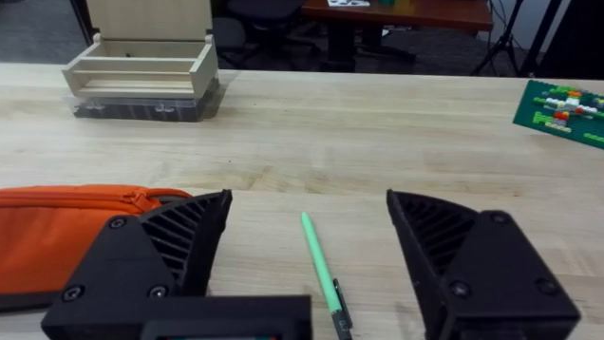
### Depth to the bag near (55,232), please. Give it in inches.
10.6 in.

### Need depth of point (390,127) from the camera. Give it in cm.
50.1 cm.

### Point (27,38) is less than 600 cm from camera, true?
Yes.

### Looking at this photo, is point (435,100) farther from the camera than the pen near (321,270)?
Yes.

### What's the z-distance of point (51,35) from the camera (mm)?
2768 mm.

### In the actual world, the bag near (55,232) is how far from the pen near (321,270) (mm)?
216 mm.

